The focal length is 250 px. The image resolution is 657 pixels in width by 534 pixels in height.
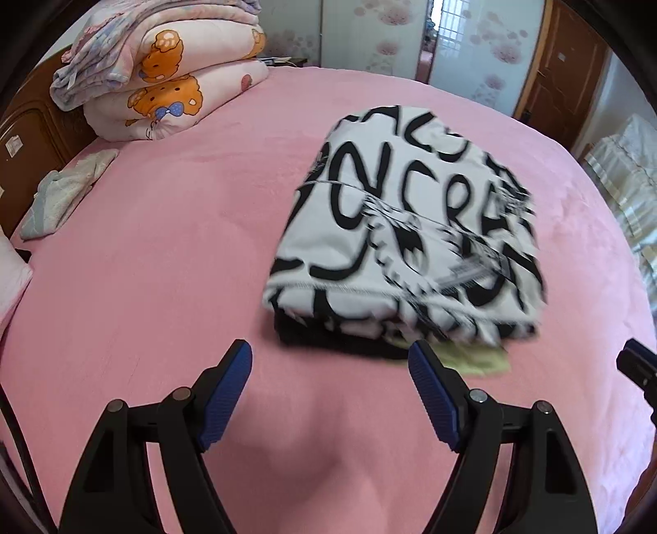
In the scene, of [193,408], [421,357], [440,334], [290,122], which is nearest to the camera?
[193,408]

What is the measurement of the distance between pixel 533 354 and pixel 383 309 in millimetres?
259

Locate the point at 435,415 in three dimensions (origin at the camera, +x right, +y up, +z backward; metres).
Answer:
(0.041, -0.052, -0.079)

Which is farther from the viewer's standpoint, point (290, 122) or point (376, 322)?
point (290, 122)

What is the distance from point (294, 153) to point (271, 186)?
11.3cm

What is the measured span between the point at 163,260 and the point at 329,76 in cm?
106.5

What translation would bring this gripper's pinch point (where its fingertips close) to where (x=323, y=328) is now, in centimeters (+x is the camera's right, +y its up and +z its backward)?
(-0.3, -1.4, -10.7)

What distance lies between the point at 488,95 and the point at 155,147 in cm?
211.9

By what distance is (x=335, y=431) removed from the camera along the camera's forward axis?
213mm

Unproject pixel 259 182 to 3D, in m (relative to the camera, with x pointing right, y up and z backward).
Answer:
(-0.115, 0.163, -0.401)

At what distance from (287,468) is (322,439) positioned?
1.82 inches

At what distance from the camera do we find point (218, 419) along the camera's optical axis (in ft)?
0.235

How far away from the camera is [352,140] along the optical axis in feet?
0.851

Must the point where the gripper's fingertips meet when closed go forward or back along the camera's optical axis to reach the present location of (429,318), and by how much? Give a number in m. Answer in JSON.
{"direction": "forward", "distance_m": 0.058}

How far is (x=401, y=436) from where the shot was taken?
0.208m

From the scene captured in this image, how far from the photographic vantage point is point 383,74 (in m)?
1.425

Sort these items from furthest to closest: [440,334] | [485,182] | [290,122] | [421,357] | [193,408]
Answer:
[290,122] > [485,182] > [440,334] > [421,357] > [193,408]

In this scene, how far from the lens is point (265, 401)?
22.5 centimetres

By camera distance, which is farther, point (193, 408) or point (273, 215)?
point (273, 215)

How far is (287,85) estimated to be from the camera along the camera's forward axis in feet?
2.498

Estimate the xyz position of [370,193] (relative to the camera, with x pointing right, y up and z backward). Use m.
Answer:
(0.043, 0.083, -0.236)

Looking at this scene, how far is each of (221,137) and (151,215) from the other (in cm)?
28.2

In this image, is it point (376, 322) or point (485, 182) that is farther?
point (485, 182)

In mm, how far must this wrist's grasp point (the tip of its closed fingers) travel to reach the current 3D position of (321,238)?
103

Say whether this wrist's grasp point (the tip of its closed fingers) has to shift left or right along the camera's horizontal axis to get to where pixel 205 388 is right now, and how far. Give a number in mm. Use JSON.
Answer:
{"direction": "left", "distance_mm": 43}

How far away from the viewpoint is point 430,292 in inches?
7.79

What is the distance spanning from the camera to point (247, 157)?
0.449 m
